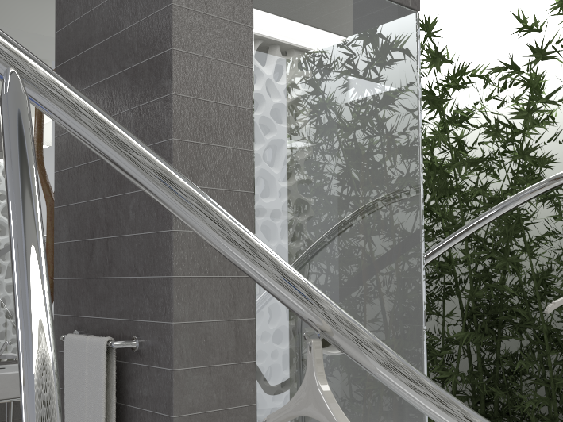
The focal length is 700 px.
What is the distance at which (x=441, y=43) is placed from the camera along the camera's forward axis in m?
6.38

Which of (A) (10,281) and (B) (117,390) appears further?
(A) (10,281)

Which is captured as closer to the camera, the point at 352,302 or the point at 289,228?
the point at 289,228

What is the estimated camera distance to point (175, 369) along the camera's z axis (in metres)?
1.99

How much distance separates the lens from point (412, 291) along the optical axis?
2750 mm

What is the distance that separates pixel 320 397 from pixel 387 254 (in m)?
1.56

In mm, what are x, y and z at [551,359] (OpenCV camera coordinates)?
(1888, 1044, 4961)

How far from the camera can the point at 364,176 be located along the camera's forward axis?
261 centimetres

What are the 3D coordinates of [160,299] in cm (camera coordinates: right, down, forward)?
(-36, 26, 205)

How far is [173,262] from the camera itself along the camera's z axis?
201 cm

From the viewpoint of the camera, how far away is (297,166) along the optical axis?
238 cm

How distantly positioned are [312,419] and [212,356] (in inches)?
19.0

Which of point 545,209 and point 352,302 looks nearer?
point 352,302

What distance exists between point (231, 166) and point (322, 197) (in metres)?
0.41

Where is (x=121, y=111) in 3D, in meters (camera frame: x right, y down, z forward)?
(-0.52, -0.32, 2.27)

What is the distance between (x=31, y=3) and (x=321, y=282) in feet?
16.4

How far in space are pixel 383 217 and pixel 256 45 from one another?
0.81m

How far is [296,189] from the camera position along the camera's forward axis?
2369 millimetres

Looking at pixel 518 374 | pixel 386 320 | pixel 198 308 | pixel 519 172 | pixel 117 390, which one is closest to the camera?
pixel 198 308

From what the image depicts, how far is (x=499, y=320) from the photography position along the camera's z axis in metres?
5.18

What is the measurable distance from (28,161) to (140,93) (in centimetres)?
136

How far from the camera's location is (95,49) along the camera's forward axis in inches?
95.6

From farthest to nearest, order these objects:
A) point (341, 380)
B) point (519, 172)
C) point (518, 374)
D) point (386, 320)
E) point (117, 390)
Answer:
point (518, 374), point (519, 172), point (386, 320), point (341, 380), point (117, 390)
